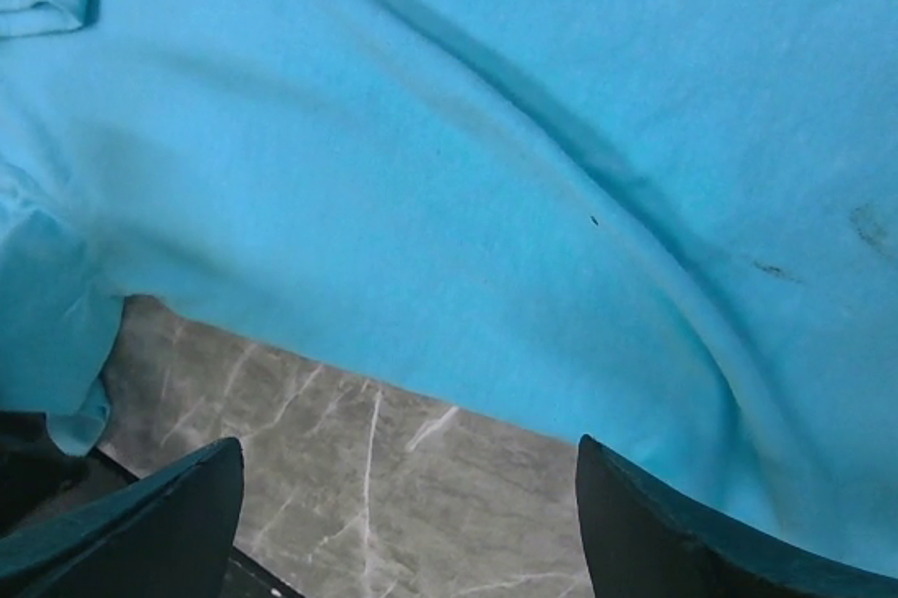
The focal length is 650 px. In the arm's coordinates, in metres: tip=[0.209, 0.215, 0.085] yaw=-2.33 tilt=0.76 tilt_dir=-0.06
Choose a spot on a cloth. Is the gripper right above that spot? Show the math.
Cloth: at (633, 217)
Going straight down, the gripper lands at: (535, 369)
Error right in the image: about 0.027 m
Error up in the image: about 0.050 m
Image right, in the arm's axes = (cos(yaw), sin(yaw)) = (cos(-2.33), sin(-2.33)) = (-0.688, -0.725)
Image up, in the arm's axes = (-sin(yaw), cos(yaw)) = (0.725, -0.688)
Move = error right * image right + error up * image up = 0.027 * (-0.688, -0.725) + 0.050 * (0.725, -0.688) = (0.018, -0.054) m
Target = tip + move = (0.209, 0.215) + (0.018, -0.054) = (0.227, 0.161) m
Length of the move = sqrt(0.018^2 + (-0.054)^2) = 0.057 m
Lined up (within 0.02 m)? 0.057 >= 0.02, so no
